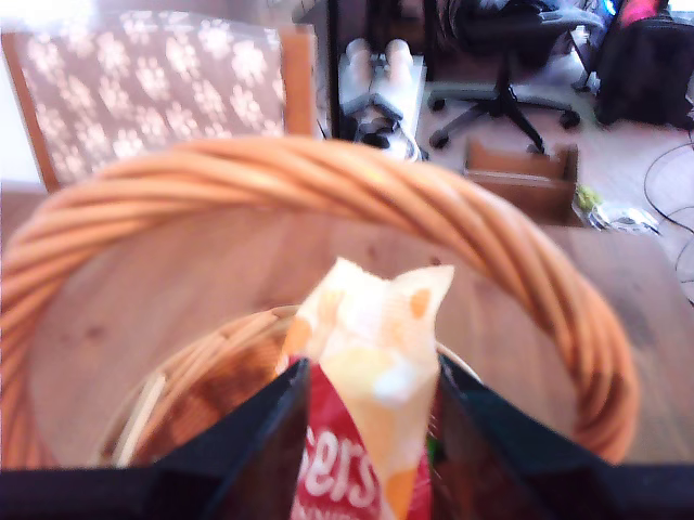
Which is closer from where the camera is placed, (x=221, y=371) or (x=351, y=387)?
(x=351, y=387)

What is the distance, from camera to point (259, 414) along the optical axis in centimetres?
9.9

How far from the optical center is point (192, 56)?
18.79 inches

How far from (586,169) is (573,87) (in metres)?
0.88

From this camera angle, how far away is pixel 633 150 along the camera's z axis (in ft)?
7.03

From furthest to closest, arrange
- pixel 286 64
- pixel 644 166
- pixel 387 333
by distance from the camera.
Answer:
1. pixel 644 166
2. pixel 286 64
3. pixel 387 333

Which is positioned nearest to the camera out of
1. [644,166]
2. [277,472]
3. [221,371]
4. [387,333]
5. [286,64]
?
[277,472]

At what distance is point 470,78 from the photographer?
254.3 cm

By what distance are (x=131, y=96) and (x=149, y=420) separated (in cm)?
40.7

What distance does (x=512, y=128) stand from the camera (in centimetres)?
222.6

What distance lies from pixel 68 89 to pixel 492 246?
1.814 feet

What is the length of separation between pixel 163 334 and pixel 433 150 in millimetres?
1833

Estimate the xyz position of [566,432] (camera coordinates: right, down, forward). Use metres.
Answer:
(0.142, 0.112, 0.331)

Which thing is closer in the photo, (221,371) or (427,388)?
(427,388)

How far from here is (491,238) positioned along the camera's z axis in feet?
0.35

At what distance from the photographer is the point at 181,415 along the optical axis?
0.24 metres

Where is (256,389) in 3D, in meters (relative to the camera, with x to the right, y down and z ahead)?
(-0.053, 0.067, 0.266)

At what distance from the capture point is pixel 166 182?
0.331 ft

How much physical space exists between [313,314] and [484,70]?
8.752 feet

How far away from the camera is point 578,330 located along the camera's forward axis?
0.383 feet

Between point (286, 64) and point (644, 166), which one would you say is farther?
point (644, 166)

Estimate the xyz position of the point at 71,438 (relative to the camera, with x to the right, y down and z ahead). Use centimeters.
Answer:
(-19.0, 11.6, 33.1)

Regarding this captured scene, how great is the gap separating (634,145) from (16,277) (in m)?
2.51
